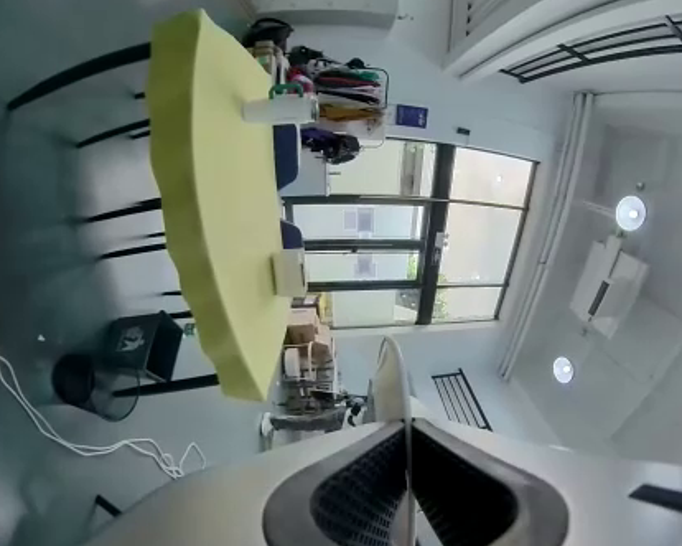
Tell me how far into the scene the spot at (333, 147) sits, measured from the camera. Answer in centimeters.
309.9 centimeters
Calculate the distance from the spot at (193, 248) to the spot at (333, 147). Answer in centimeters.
294.1 centimeters
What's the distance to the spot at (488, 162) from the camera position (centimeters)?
369.1 centimeters
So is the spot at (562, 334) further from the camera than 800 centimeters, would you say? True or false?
False
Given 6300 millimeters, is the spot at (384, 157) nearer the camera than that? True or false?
True
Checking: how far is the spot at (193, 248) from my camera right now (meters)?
0.597 meters
